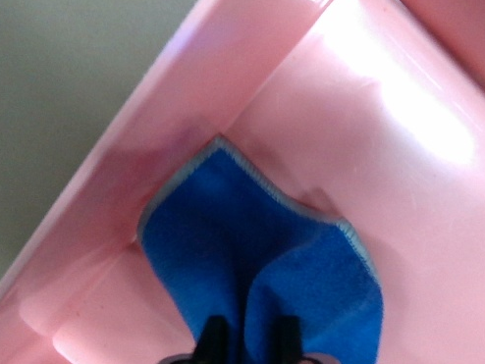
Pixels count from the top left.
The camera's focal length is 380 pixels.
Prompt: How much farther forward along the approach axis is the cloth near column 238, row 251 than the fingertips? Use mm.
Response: Approx. 25mm.

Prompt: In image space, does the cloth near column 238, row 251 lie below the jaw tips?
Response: No.

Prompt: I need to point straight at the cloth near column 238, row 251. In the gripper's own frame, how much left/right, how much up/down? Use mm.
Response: Shift 8mm left and 30mm up.

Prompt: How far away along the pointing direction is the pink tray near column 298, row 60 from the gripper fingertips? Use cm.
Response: Approx. 3.6cm.

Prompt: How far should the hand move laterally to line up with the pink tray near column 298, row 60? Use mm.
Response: 21mm right, approximately.

